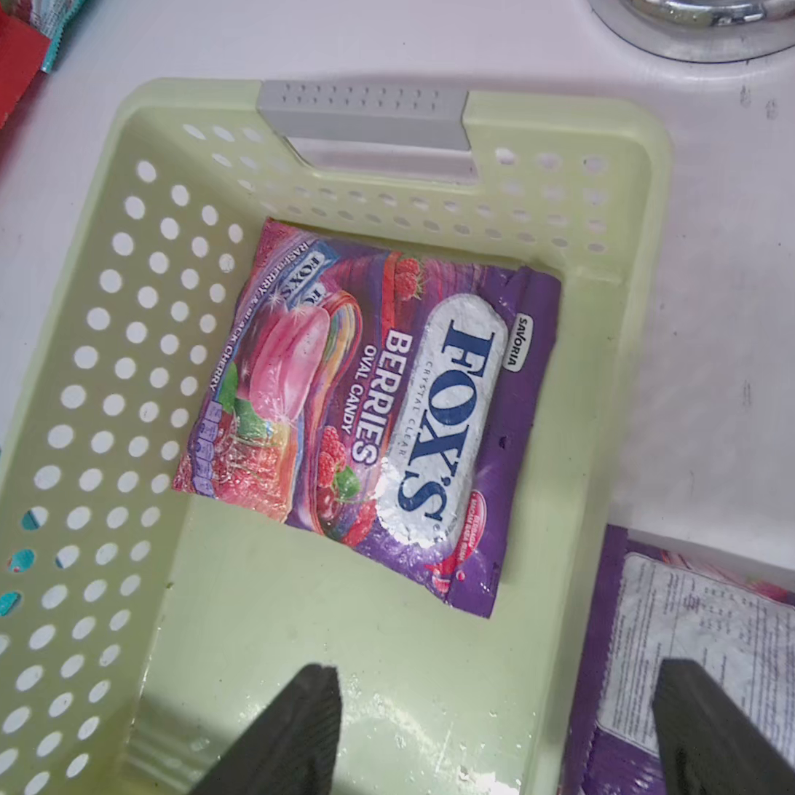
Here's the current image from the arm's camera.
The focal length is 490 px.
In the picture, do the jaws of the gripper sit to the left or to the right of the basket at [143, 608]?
right
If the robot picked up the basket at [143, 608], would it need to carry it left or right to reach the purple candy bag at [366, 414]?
right
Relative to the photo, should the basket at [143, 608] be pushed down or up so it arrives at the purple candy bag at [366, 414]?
up
